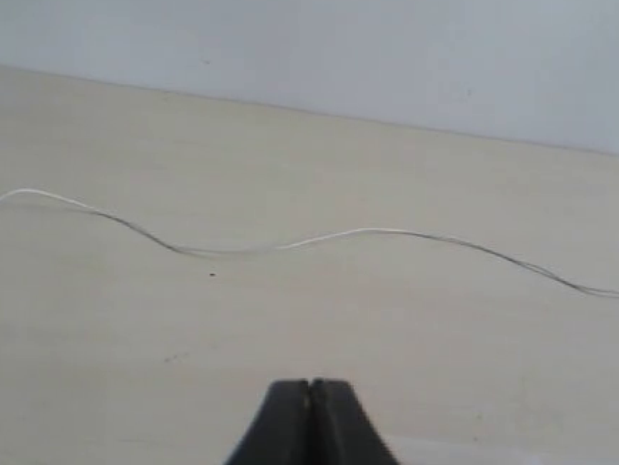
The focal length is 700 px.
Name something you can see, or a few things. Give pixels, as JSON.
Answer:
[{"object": "cable", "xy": [355, 233]}]

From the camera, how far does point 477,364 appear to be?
0.41 meters

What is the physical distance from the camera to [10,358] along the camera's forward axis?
14.09 inches

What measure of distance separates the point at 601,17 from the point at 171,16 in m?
0.39

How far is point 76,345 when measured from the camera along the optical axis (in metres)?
0.37

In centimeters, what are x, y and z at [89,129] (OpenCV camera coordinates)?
(-18.1, -8.5, 58.1)

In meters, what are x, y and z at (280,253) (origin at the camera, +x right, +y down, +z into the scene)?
(-0.020, 0.014, 0.476)

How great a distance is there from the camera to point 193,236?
0.48m

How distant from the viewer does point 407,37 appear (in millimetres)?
648

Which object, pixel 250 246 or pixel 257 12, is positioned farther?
pixel 257 12

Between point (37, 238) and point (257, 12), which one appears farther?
point (257, 12)

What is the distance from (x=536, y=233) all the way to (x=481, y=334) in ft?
0.51

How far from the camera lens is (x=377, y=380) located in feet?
1.28

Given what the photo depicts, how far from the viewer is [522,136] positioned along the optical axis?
711mm

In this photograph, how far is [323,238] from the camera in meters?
0.50

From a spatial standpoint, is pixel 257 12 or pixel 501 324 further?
pixel 257 12

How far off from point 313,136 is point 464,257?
0.20 m

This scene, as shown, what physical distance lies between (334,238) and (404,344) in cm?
11.2
